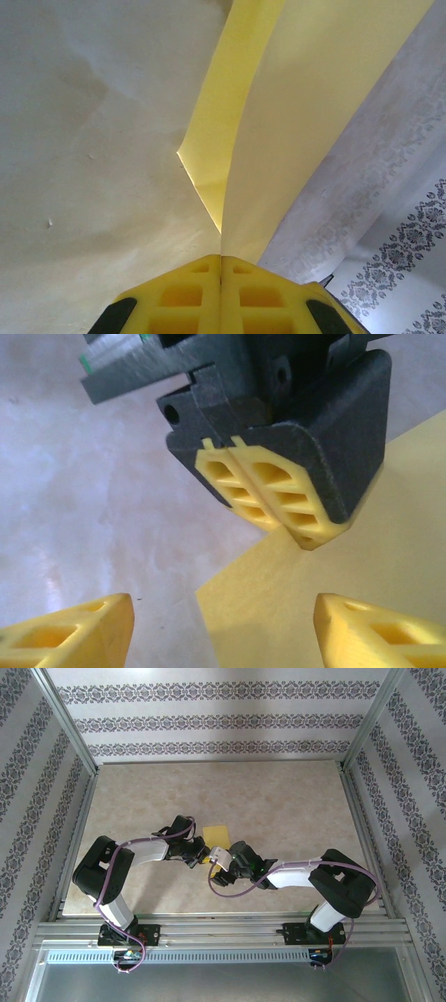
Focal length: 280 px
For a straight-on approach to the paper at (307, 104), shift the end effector 3.5 cm right and 4.6 cm up.
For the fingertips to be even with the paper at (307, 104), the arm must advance 4.4 cm.
